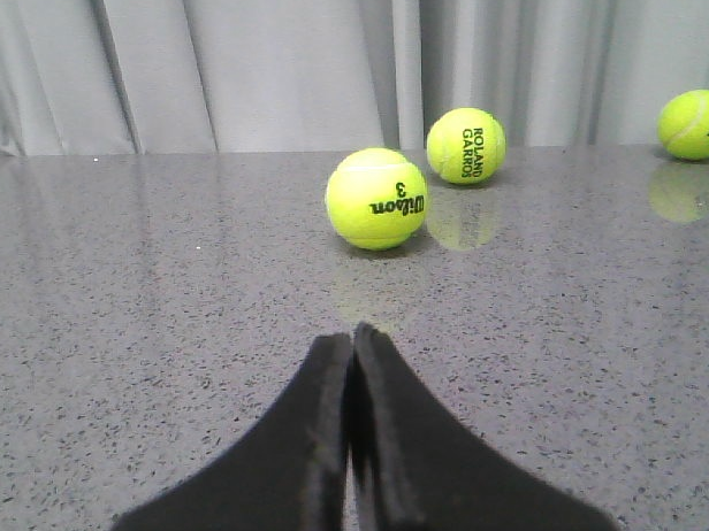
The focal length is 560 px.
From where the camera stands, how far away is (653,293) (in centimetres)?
31.7

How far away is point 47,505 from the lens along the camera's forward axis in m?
0.20

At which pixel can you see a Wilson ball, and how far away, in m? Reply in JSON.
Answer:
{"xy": [374, 198], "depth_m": 0.344}

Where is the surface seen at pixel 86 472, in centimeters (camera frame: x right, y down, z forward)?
(-10.0, 7.7, 21.5)

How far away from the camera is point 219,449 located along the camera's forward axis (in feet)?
0.72

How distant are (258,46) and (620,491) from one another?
1.802 ft

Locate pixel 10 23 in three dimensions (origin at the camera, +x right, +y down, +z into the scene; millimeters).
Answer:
(-373, -263, 604)

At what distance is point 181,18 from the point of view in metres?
0.59

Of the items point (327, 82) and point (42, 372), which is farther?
point (327, 82)

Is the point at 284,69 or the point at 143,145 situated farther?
the point at 143,145

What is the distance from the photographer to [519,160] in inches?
22.61

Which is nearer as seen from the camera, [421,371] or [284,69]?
[421,371]

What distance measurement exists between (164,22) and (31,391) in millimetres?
458

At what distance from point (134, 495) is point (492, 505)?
0.584 feet

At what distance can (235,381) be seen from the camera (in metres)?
0.26

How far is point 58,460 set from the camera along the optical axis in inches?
8.74

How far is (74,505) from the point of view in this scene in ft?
0.66

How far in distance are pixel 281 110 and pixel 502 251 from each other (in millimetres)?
354
